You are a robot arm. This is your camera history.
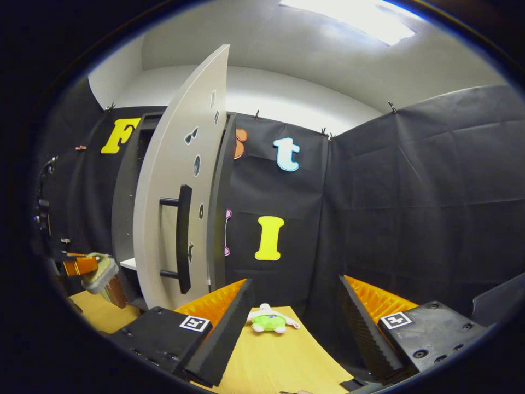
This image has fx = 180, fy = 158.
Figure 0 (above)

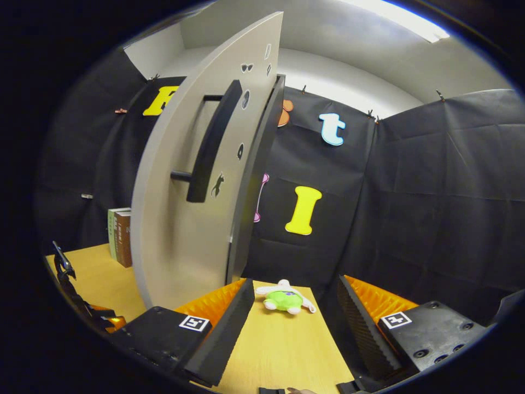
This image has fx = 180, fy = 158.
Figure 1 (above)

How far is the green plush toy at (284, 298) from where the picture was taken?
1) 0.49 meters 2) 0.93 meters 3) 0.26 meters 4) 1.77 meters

1

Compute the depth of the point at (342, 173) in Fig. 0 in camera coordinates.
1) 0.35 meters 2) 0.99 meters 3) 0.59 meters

2

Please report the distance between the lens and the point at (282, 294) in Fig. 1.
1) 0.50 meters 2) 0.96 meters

1

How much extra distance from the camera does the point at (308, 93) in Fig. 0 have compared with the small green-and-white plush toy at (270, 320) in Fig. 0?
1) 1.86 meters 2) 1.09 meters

2

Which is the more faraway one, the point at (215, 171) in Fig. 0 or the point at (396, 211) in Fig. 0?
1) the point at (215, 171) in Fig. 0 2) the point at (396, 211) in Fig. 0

2

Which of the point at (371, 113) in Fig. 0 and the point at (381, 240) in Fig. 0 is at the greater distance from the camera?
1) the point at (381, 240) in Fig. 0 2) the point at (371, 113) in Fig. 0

2

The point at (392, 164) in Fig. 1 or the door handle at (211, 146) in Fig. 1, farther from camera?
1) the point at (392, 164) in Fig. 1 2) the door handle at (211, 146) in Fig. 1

1

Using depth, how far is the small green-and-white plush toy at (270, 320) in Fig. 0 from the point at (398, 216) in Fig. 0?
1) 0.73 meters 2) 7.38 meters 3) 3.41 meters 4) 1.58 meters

1

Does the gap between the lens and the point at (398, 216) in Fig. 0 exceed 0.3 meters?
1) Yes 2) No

1

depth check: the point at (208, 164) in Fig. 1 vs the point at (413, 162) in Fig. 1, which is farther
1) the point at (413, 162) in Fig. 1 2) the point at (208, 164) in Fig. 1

1

